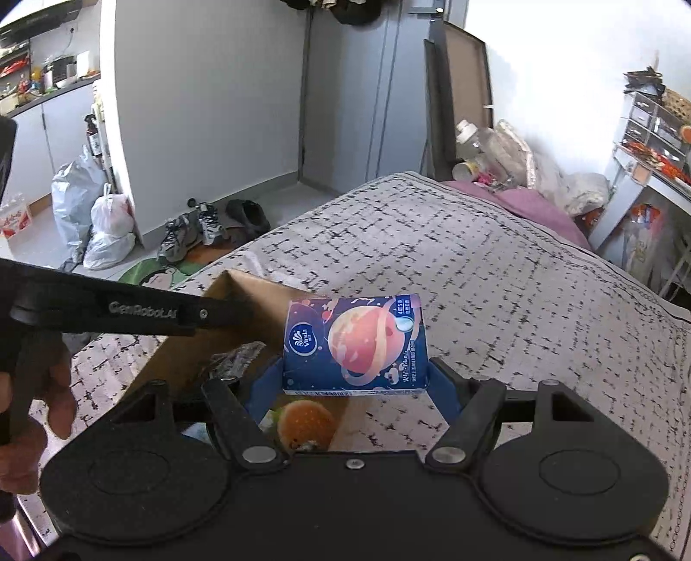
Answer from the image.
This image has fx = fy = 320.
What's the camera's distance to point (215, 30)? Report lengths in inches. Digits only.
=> 34.8
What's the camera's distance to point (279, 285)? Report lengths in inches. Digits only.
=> 10.9
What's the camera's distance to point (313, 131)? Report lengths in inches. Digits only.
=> 59.9
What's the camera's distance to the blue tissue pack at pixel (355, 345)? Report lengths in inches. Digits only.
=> 5.6
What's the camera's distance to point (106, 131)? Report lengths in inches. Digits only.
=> 36.9
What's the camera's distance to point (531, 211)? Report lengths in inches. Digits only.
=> 25.6
